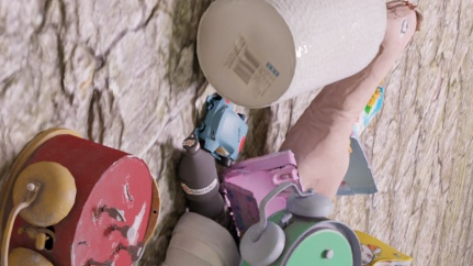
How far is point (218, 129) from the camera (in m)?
1.00
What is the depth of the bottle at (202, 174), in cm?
97.0
